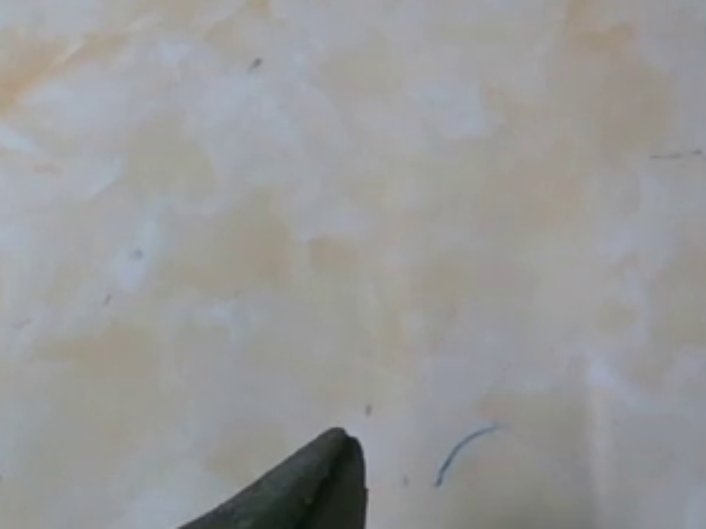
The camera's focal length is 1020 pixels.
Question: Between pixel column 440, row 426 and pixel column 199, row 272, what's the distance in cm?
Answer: 6.7 cm

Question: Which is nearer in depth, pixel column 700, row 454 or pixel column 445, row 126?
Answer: pixel column 700, row 454

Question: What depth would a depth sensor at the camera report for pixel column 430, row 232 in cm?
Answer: 24.2 cm

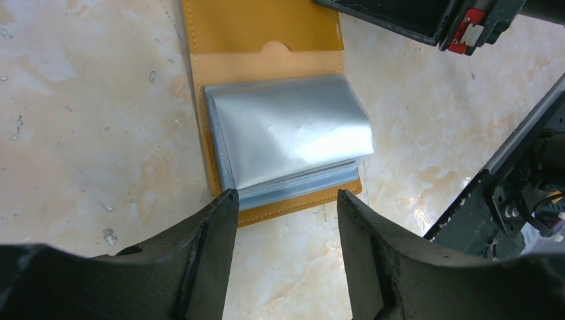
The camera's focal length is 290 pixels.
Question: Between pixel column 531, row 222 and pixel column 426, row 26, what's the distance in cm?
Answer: 27.3 cm

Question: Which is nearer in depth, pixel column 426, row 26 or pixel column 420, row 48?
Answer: pixel column 426, row 26

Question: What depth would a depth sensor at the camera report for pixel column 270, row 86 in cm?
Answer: 17.2 cm

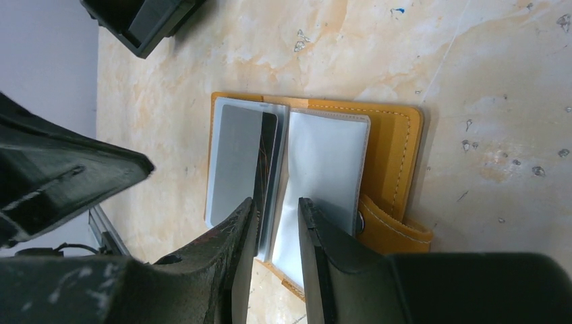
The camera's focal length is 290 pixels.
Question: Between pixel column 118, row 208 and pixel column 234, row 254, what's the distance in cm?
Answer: 49.2 cm

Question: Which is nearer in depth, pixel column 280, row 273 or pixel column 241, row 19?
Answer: pixel column 280, row 273

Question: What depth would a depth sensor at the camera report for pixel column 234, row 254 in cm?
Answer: 8.8 cm

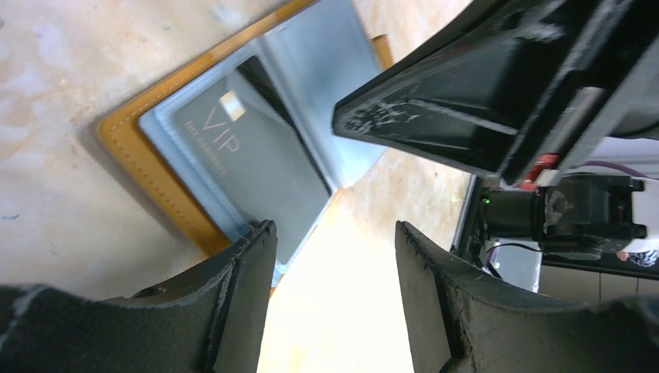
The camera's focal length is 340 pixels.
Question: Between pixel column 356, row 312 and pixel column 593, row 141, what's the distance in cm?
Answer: 16.8 cm

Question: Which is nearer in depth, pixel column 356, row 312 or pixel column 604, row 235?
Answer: pixel column 356, row 312

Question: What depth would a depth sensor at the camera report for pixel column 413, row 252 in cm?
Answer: 11.5 cm

